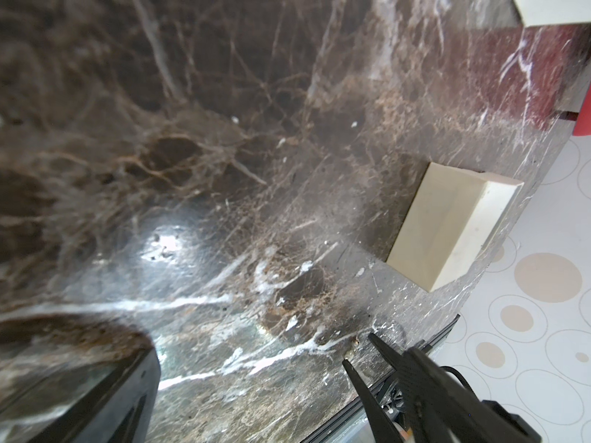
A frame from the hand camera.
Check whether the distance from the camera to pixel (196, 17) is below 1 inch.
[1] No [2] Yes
[1] No

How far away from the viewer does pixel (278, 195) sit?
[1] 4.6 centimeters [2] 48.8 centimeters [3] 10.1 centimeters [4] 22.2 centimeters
[3] 10.1 centimeters

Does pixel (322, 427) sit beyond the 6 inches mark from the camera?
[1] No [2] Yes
[2] Yes

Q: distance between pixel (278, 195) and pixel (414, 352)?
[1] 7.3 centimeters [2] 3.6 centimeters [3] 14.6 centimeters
[1] 7.3 centimeters

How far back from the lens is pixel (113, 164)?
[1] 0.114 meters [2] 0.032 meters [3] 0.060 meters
[3] 0.060 meters

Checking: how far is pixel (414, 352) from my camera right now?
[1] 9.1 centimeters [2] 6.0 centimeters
[1] 9.1 centimeters

